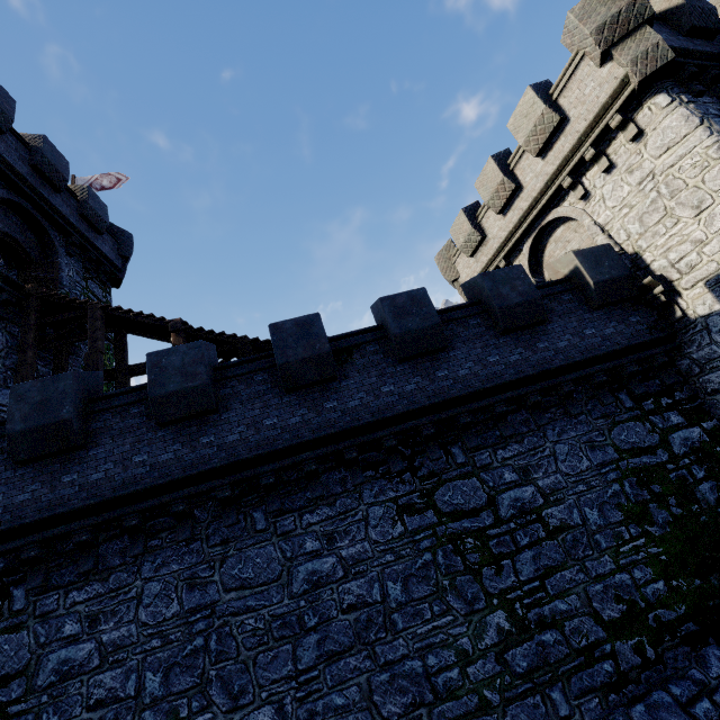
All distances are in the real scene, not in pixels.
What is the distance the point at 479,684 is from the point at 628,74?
1522 centimetres

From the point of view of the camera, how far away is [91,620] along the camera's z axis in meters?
7.36

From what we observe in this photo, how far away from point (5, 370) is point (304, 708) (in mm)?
12264

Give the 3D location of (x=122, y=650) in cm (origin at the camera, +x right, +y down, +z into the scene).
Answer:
(-474, 580, 718)

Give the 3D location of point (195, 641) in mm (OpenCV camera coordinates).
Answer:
(-3332, 5697, 7277)

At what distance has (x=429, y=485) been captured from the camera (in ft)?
28.6

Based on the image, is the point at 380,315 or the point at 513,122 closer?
the point at 380,315

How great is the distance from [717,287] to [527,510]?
7.48m

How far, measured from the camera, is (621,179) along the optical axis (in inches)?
426

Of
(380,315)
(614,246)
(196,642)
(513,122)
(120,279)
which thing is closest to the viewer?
(196,642)

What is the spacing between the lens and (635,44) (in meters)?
9.60

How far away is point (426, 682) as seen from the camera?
23.4ft

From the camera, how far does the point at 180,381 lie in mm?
8500

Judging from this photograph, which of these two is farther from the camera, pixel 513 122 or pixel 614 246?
pixel 513 122

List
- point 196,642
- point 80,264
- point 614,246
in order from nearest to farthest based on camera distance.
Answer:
point 196,642
point 614,246
point 80,264

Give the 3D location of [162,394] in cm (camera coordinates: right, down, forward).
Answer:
(-459, 80, 837)

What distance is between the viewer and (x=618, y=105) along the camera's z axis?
400 inches

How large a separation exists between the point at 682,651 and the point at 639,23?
15.2 m

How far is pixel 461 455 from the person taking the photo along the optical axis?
9031 mm

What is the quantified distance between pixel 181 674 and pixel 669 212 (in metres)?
16.0

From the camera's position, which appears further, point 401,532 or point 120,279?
point 120,279

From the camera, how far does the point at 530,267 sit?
14.7m

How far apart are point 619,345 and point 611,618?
6535mm
